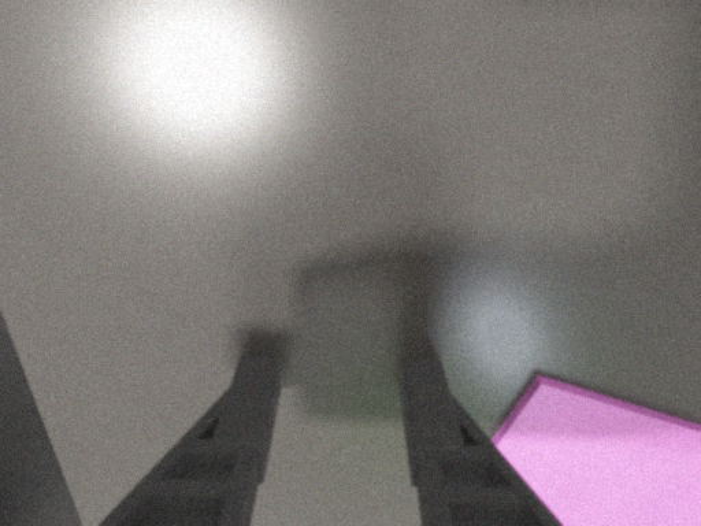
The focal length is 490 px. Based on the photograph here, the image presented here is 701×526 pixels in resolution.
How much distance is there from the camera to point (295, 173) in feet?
0.32

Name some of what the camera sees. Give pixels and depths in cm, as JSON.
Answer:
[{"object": "tile", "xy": [604, 458], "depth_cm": 13.0}]

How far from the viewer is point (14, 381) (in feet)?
3.30

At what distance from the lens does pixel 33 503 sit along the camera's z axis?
3.921ft

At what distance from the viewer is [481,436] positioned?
0.323 feet

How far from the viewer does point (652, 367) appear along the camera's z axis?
11.9cm

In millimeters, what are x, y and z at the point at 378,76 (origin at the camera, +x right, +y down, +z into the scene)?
(5, -34, 88)

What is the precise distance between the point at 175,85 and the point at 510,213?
2.75 inches

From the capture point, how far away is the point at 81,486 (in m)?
0.14

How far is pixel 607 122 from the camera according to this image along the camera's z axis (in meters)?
0.09

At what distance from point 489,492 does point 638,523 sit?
0.09m

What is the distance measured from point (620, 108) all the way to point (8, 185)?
4.78 inches

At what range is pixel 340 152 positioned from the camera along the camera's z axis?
95 mm

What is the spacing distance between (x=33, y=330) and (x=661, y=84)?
145 millimetres

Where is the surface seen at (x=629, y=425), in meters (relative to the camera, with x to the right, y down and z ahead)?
(0.071, 0.041, 0.124)
